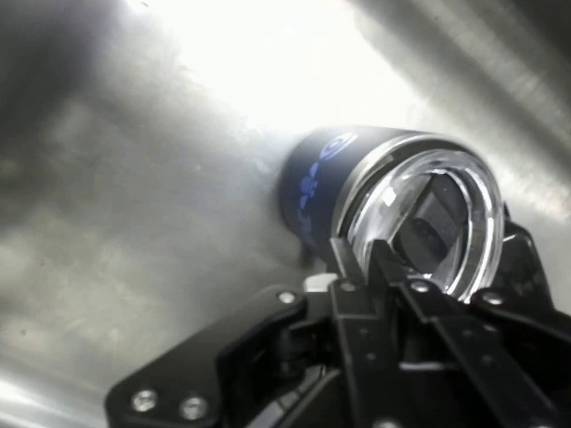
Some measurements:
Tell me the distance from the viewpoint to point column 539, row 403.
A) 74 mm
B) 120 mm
A

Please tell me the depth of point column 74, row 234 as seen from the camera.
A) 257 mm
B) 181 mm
A

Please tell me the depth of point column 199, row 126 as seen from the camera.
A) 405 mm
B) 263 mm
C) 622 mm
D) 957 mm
B

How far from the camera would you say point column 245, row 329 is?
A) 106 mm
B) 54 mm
A

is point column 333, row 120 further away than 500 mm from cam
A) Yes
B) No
B

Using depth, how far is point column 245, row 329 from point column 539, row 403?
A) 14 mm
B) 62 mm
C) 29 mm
B

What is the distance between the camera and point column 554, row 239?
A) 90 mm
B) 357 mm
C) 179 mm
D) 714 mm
B

